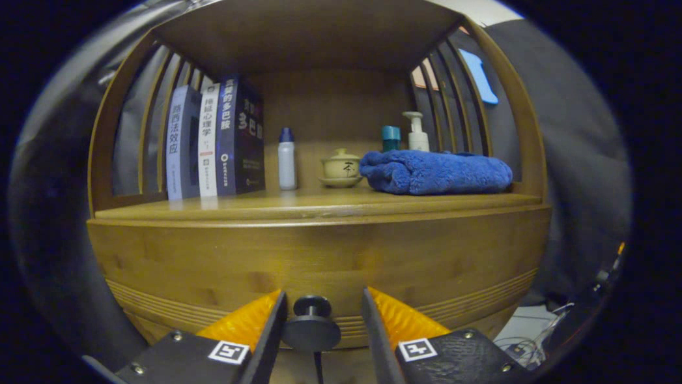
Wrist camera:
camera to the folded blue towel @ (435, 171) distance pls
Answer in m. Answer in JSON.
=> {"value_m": 0.198}
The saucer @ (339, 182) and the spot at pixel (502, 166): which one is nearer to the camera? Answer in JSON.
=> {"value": "spot at pixel (502, 166)"}
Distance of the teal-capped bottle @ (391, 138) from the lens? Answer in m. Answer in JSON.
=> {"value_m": 0.424}
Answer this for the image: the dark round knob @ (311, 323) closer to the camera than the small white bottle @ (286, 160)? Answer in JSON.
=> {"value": true}
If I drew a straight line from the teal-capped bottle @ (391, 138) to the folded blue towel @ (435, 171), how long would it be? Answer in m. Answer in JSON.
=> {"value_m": 0.250}
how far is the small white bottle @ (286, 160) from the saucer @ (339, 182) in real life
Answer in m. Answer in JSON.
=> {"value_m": 0.110}
